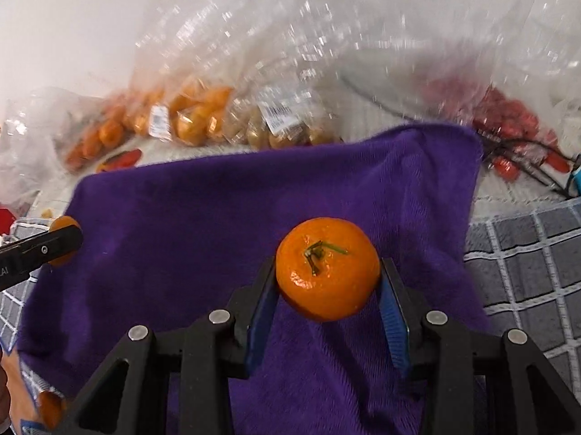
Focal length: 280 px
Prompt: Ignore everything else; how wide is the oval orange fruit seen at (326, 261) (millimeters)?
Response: 39 mm.

